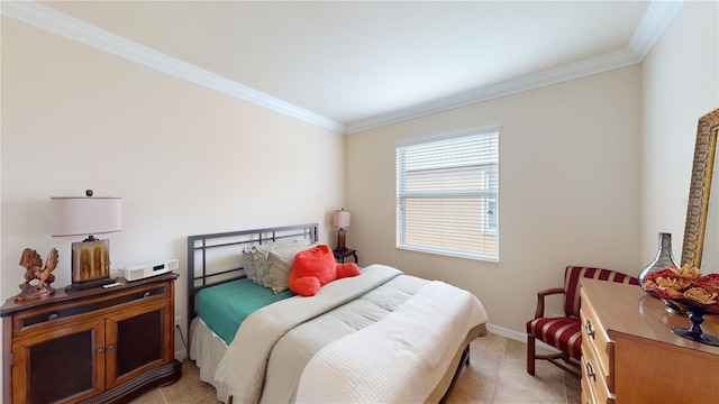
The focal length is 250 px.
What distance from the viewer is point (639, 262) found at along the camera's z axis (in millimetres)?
2061

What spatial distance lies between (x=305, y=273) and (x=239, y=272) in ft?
3.10

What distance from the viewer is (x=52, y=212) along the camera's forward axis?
1.57 meters

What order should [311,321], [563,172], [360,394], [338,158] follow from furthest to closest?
[338,158] > [563,172] > [311,321] > [360,394]

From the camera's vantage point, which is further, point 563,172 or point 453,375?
point 563,172

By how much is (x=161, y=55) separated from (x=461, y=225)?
11.0ft

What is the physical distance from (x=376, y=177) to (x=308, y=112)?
51.3 inches

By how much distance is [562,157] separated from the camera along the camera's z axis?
235cm

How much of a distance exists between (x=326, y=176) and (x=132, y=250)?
2326mm

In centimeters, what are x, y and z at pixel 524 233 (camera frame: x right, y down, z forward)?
(166, 32, 254)

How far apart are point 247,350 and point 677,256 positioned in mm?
2684

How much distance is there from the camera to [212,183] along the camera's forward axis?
2.51m

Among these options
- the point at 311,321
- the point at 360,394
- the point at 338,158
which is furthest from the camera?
the point at 338,158

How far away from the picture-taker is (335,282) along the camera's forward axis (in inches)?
90.7

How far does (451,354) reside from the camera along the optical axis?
167 cm

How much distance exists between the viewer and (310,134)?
3.52 metres

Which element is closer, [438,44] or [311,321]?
[311,321]

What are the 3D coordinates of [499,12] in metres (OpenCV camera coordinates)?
(0.91, -1.23, 1.64)

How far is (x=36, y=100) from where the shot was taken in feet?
5.46

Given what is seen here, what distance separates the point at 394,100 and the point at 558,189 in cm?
193

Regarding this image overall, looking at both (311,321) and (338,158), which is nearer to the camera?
(311,321)

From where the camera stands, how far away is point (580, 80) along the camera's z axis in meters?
2.26

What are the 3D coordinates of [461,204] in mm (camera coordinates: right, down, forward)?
(1206, 33, 2992)
